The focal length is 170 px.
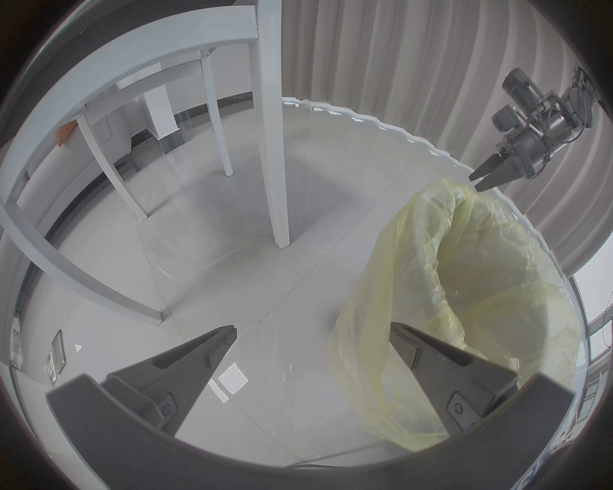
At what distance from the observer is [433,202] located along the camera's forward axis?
12.8 centimetres

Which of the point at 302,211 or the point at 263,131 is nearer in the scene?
the point at 263,131

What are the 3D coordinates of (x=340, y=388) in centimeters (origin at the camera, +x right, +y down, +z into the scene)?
(6.1, 25.3, 23.3)

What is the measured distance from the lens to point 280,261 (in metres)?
0.369

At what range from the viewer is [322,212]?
1.504 feet

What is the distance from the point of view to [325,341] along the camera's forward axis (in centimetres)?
28.1

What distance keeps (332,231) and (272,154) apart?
0.259 m

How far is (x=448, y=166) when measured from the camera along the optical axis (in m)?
0.748

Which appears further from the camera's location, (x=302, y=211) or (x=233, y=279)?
(x=302, y=211)

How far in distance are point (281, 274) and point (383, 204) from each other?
383 millimetres

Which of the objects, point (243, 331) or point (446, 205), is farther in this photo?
point (243, 331)

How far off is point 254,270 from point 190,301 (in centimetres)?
16.1

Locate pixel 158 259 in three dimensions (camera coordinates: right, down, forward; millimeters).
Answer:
(-399, 38, 354)

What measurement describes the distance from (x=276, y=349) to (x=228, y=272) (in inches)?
7.58

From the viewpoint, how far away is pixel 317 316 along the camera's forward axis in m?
0.307

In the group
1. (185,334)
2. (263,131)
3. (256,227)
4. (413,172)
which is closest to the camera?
(263,131)

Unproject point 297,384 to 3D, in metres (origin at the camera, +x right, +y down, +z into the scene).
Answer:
(-0.015, 0.243, 0.237)

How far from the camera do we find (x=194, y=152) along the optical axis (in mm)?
678

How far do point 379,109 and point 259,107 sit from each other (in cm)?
132.6

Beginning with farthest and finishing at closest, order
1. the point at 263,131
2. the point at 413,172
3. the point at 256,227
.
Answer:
the point at 413,172 > the point at 256,227 > the point at 263,131

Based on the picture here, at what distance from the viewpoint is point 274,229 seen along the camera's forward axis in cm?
34.9

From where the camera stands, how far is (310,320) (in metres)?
0.303

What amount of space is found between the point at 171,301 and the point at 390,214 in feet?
2.069
